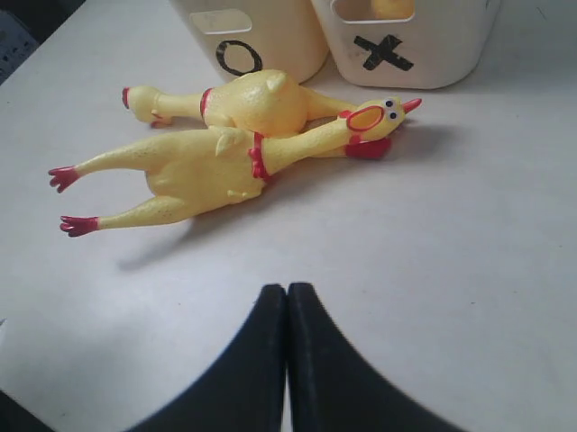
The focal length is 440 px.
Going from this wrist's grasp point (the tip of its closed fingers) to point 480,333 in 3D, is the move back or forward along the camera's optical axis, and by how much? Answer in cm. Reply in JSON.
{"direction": "forward", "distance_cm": 20.1}

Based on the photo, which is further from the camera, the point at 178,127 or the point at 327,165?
the point at 178,127

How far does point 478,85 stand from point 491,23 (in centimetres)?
8.5

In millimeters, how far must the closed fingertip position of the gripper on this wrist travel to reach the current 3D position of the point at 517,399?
248

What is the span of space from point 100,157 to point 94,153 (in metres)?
0.223

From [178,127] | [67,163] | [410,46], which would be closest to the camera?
[410,46]

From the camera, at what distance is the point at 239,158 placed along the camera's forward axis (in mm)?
436

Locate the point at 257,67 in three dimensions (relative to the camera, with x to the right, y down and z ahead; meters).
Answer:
(-0.036, -0.159, 0.542)

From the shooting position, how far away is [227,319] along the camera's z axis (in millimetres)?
399

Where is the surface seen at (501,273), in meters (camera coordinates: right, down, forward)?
(0.163, 0.058, 0.340)

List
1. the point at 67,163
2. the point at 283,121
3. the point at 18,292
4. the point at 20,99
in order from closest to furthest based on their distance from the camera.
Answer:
1. the point at 283,121
2. the point at 18,292
3. the point at 67,163
4. the point at 20,99

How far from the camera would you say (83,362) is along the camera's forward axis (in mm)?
427

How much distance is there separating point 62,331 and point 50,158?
30.8 cm

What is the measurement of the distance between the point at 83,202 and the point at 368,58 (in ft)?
1.289

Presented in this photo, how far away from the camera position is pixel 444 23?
40.2 cm

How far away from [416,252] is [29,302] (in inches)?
16.63

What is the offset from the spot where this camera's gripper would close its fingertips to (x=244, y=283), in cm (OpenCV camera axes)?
(-3.9, 4.9, 29.5)

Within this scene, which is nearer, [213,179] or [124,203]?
[213,179]

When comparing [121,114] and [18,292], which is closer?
[18,292]

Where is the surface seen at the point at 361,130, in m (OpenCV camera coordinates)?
(0.069, -0.062, 0.412)

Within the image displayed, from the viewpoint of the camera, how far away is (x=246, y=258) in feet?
1.414

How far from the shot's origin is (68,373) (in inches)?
16.74

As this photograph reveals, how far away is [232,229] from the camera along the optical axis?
459 millimetres

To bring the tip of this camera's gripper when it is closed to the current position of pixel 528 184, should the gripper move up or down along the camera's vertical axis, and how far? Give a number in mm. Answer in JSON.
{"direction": "up", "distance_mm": 43}

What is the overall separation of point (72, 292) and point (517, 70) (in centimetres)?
51.9

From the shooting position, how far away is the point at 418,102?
417 millimetres

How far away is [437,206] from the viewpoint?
392 mm
